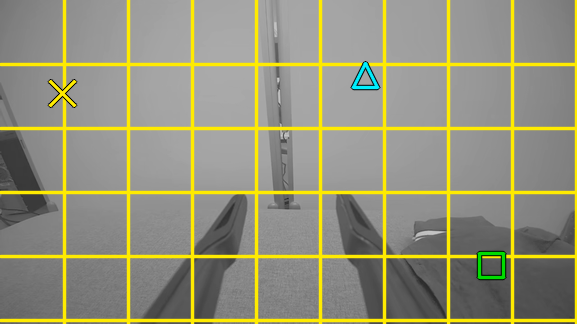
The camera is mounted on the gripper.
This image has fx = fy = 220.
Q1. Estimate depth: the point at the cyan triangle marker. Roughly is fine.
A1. About 606 millimetres.

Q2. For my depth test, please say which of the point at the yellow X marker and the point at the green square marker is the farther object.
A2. The point at the yellow X marker.

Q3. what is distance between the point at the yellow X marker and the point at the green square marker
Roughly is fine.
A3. About 1115 millimetres.

